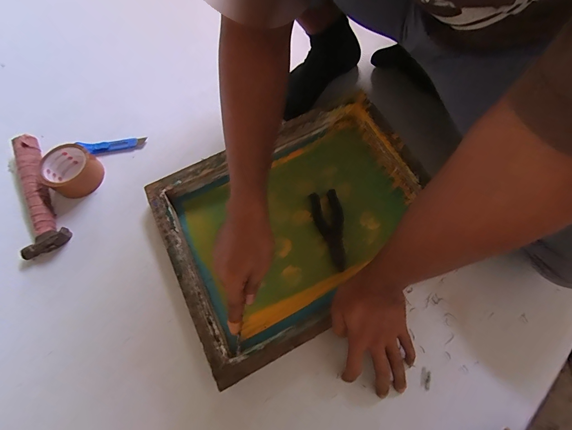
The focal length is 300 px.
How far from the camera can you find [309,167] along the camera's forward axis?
0.575 m

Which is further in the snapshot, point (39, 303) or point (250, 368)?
point (39, 303)

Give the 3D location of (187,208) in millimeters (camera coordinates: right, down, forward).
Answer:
(-180, -11, 543)

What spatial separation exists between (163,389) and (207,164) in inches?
14.77

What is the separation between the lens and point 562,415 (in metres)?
0.450

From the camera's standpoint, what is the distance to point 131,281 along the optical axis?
529 millimetres

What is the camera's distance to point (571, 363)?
0.465 m

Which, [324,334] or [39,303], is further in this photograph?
[39,303]

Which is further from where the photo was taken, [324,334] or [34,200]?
[34,200]

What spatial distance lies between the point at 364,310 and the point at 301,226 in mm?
185

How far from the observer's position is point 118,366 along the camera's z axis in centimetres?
45.8

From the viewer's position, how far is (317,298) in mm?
491

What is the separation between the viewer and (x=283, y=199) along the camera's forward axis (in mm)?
553

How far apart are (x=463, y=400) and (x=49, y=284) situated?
0.692 meters

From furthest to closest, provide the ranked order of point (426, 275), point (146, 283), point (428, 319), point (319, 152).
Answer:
point (319, 152), point (146, 283), point (428, 319), point (426, 275)

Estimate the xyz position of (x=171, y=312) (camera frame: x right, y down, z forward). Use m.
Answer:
(-0.193, 0.163, 0.502)

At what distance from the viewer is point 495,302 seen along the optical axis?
0.478m

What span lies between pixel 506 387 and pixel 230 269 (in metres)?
0.439

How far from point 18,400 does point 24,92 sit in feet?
3.723

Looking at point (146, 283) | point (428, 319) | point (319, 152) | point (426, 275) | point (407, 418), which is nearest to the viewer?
point (426, 275)

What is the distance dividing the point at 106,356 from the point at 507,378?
0.607 m

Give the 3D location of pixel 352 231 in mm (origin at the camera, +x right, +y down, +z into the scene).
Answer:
(121, 30, 545)

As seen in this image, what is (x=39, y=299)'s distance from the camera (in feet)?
1.661
